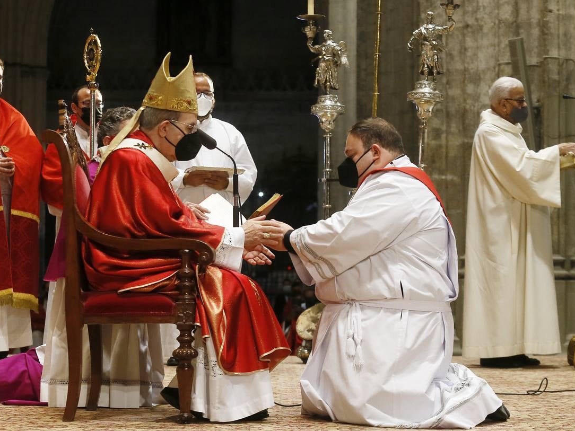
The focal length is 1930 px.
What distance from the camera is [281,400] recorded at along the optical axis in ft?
29.8

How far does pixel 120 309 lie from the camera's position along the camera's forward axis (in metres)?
7.30

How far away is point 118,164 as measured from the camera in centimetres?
768

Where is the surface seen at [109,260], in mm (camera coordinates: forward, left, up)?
(7442, 688, -174)

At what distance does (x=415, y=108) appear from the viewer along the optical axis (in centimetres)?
1797

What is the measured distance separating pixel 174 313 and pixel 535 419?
4.97 feet

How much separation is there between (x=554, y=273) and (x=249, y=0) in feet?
89.8

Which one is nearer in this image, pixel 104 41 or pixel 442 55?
pixel 442 55

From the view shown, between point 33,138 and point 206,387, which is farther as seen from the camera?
point 33,138

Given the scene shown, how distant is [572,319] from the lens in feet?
49.0

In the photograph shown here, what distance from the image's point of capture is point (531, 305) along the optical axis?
41.6ft

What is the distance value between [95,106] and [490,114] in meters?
3.49

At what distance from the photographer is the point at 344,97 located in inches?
717

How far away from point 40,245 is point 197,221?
28446mm

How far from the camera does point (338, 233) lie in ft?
24.8

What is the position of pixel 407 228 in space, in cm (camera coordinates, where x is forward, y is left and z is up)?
(765, -47, -5)

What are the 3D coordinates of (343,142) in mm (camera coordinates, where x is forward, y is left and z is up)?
(17881, -522, 677)

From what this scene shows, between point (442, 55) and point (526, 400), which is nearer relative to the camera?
point (526, 400)

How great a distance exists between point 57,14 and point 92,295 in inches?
1300

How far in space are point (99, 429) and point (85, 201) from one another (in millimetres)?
1877

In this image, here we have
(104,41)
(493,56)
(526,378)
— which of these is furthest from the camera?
(104,41)

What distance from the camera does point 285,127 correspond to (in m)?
40.2

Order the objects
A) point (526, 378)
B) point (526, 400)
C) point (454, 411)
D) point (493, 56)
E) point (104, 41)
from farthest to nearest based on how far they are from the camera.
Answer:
point (104, 41) → point (493, 56) → point (526, 378) → point (526, 400) → point (454, 411)
